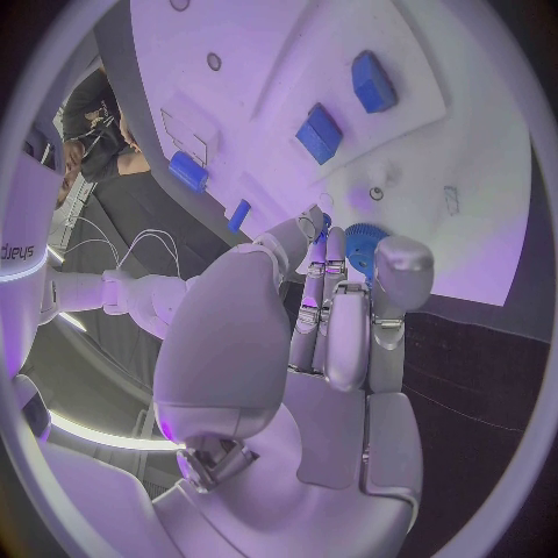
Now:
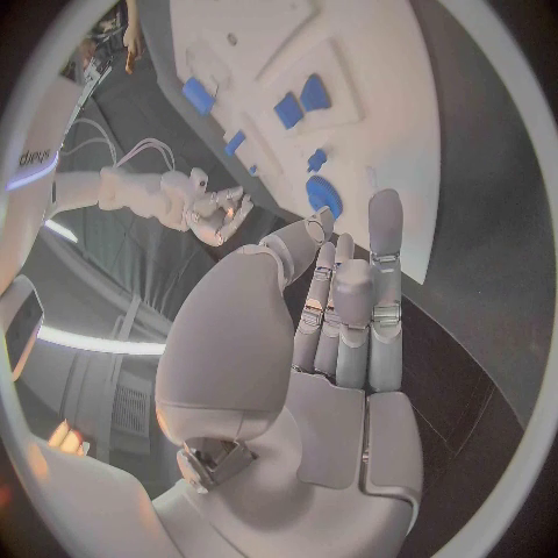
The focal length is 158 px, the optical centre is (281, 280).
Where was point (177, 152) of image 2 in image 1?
[180, 241]
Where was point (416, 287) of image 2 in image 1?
[492, 310]
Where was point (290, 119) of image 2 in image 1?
[328, 143]
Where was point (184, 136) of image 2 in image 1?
[186, 225]
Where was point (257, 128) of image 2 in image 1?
[264, 188]
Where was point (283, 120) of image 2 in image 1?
[316, 148]
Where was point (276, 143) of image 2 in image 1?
[293, 200]
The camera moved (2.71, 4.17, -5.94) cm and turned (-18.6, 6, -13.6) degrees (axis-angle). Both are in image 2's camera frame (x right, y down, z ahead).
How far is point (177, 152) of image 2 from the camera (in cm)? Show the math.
In image 1: (180, 241)
Lens distortion: too large to triangulate
Depth ≈ 88.2 cm
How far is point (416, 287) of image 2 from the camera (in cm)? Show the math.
In image 1: (492, 310)
Lens distortion: too large to triangulate
Depth ≈ 16.4 cm
